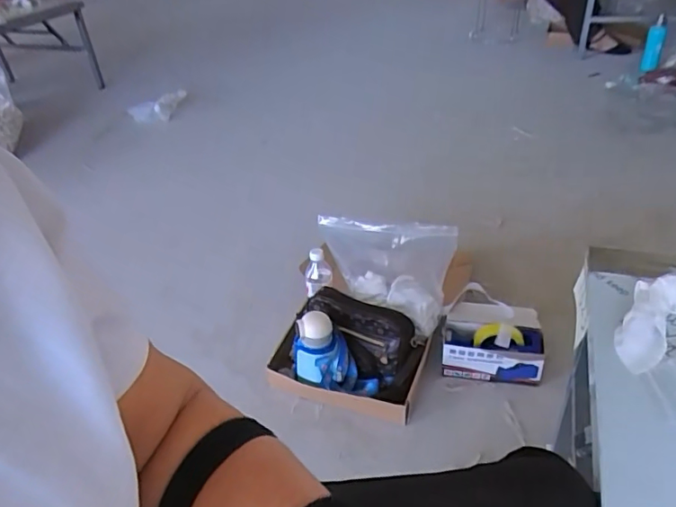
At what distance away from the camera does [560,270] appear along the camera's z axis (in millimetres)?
1458

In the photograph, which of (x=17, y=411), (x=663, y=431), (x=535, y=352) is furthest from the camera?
(x=535, y=352)

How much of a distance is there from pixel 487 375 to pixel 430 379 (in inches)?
4.97

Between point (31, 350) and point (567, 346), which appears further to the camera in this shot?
point (567, 346)

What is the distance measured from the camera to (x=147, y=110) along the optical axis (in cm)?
258.3

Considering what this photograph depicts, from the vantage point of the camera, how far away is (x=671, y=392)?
21.03 inches

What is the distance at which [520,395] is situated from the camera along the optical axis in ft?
3.558

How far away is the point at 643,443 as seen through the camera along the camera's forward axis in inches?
20.49

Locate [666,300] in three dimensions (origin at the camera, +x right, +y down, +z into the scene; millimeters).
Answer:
(390, 56, 607)

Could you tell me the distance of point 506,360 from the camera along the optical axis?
1.074 meters

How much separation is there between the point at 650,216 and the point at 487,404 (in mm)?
1095

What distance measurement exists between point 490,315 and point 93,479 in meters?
1.080

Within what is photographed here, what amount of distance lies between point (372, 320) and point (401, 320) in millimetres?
70

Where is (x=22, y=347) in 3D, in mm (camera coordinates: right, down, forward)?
(-112, 33, 181)

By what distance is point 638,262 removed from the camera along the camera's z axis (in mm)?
708

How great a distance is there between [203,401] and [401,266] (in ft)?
2.865

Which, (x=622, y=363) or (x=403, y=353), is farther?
(x=403, y=353)

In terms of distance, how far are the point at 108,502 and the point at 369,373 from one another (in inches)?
36.97

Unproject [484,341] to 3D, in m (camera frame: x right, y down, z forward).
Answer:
(0.309, 0.184, 1.076)

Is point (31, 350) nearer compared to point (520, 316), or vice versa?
point (31, 350)

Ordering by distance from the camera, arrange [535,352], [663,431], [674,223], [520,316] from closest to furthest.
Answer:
[663,431] → [535,352] → [520,316] → [674,223]

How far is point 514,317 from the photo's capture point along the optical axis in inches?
44.58

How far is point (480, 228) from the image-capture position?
64.27 inches
